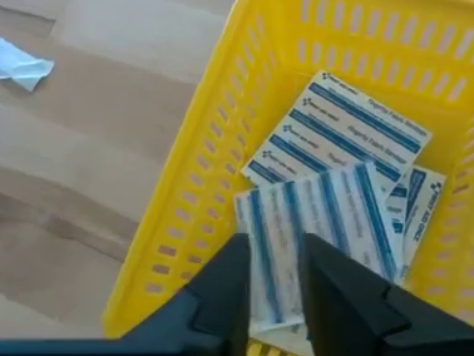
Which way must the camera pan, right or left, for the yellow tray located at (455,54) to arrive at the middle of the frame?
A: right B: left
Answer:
A
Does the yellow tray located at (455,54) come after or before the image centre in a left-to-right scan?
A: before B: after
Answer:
B
